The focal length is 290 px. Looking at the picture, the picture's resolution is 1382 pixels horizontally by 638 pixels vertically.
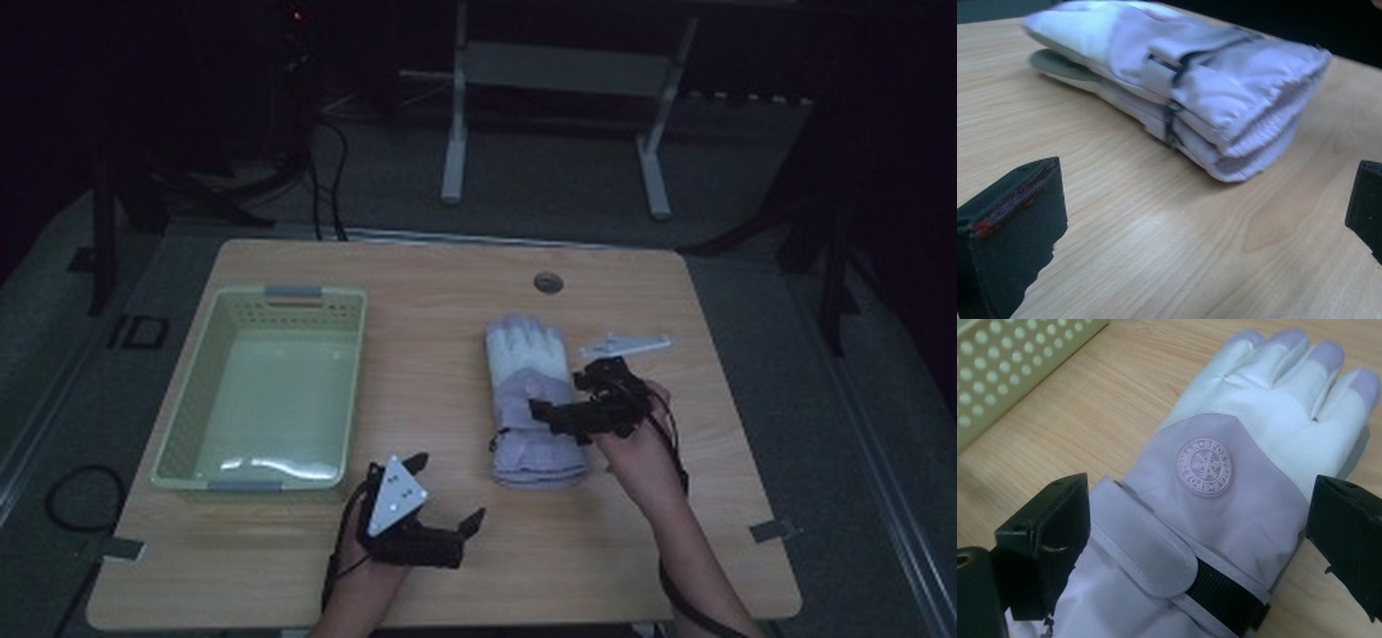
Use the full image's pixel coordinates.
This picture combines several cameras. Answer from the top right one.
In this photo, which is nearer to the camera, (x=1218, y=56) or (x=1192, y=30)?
(x=1218, y=56)

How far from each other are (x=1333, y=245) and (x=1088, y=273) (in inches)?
5.05

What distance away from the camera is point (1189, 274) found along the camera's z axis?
13.7cm

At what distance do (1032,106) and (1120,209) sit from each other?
0.457 ft

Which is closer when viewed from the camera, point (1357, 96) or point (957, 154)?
point (957, 154)

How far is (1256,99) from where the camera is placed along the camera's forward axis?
0.507 ft

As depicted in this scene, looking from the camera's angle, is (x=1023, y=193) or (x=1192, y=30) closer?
(x=1023, y=193)

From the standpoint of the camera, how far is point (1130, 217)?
162 millimetres

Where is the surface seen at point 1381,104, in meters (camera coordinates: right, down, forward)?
(0.223, -0.058, 0.293)

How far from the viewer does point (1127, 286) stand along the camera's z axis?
0.130m

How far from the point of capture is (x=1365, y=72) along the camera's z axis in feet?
1.192

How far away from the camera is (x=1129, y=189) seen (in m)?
0.178

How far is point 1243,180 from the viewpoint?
189 millimetres

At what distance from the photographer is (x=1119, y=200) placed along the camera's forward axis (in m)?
0.171

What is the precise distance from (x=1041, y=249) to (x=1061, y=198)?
15mm

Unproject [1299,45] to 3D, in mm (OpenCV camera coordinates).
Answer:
(84, -74, 184)

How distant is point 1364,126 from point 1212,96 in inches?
7.22
